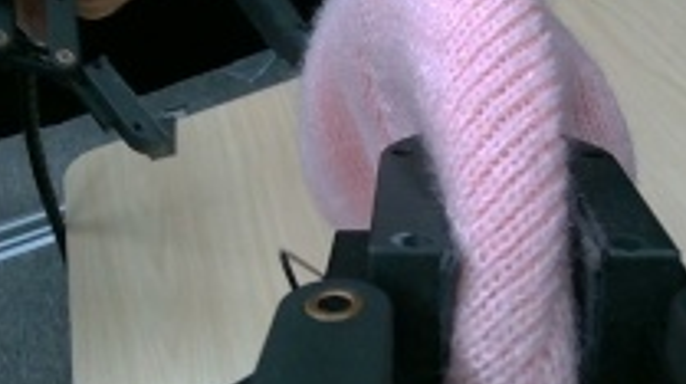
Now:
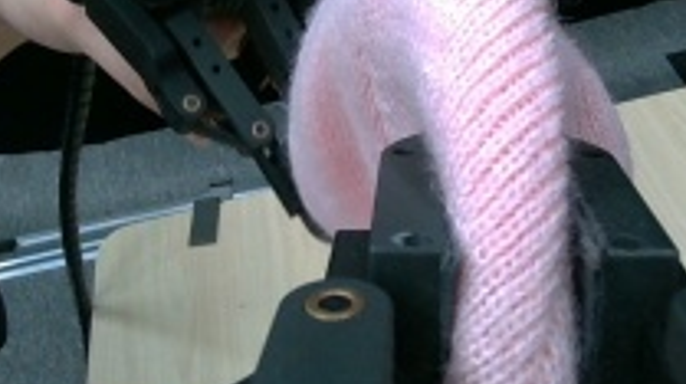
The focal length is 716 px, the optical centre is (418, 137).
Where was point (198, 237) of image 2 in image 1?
[159, 151]
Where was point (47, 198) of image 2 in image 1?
[8, 188]
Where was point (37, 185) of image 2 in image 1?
out of view
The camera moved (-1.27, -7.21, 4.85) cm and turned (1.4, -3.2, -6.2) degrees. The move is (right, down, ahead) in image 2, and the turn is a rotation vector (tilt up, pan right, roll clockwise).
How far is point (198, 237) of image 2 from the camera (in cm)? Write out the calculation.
Same point in image 1: (159, 151)
Lens distortion: small
Without the rotation = (159, 151) rotated by (-1.4, 3.2, 6.2) degrees = (202, 143)
Shift in y = 143 − 237 = -94 px
Pixels from centre = 143 − 137 = 6 px
Depth = (focal length × move down − pixels from centre × move ahead) / shift = (716 × (-7.21) − 6 × 4.85) / (-94) = (-5162.36 − 29.1) / (-94) = -5191.46 / (-94) = 55.2 cm
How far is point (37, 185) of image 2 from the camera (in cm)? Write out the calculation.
Same point in image 1: out of view, so can't triangulate
Estimated depth ≈ 146.3 cm
